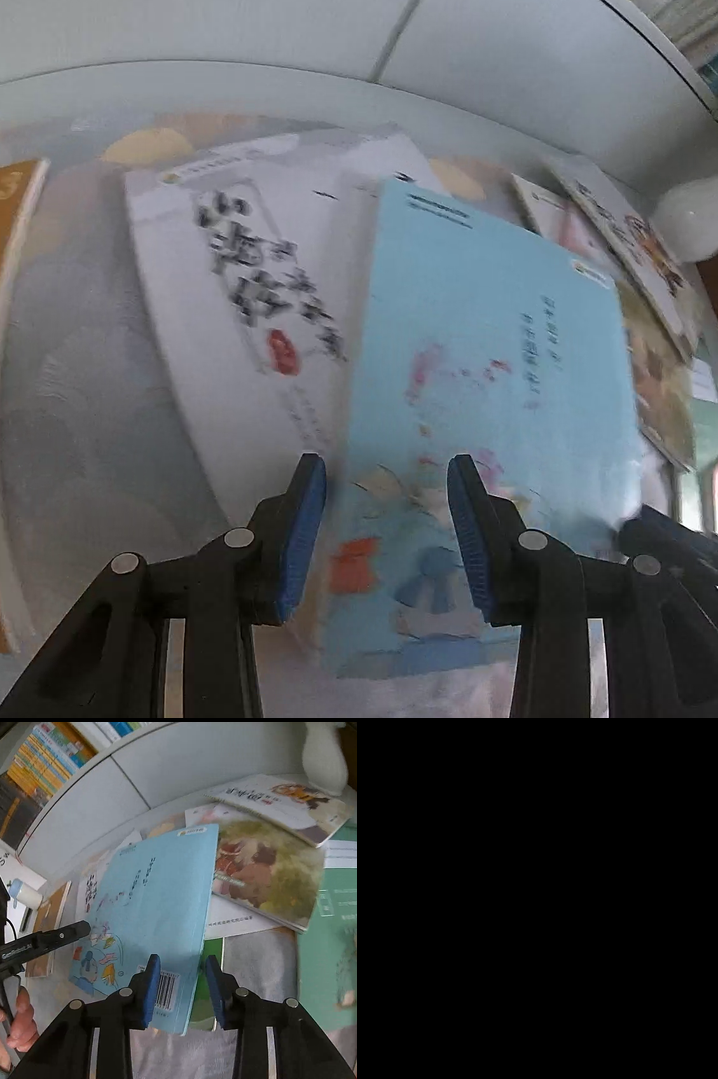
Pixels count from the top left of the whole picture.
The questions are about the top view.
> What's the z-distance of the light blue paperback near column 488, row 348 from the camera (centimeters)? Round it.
16 cm.
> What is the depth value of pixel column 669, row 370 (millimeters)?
230 mm.
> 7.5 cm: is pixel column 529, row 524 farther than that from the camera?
Yes.
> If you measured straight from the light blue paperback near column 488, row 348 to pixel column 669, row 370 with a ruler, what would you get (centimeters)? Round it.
19 cm.
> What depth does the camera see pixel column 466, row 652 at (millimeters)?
115 mm.
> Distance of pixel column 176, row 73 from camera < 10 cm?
No.
